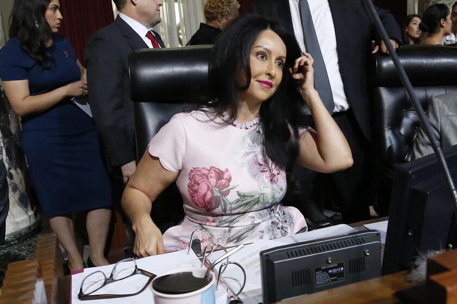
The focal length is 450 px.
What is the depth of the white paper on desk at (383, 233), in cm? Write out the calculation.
Endpoints: (363, 224), (382, 258)
Physical size ~ 9.9 cm
Size in the image = sqrt((382 - 363)**2 + (258 - 224)**2) = 39 px
Depth = focal length * physical size / size in the image = 450 * 9.9 / 39 = 114.2 cm
